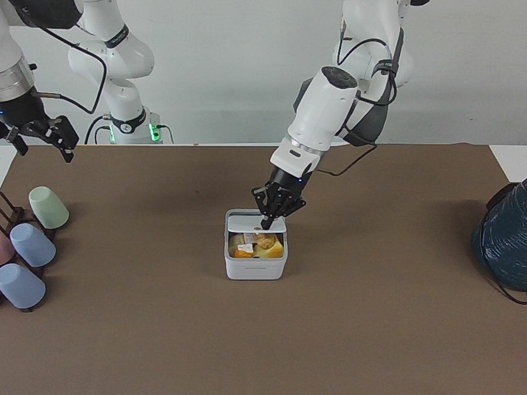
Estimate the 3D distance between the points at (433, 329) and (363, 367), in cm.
20.8
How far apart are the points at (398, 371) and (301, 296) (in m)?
0.27
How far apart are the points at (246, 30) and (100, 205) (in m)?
0.99
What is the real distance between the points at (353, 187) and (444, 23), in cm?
99.4
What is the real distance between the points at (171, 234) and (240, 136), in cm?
114.6
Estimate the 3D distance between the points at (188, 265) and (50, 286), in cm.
34.6
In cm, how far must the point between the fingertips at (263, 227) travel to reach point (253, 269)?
11.8
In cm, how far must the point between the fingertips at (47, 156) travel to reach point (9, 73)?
21.2
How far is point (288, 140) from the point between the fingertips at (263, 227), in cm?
22.3
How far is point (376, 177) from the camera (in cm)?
116.8
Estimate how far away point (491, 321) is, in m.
0.91
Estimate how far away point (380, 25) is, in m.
0.73
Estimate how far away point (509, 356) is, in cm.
86.0
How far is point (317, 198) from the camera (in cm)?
112.7
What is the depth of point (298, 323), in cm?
89.1
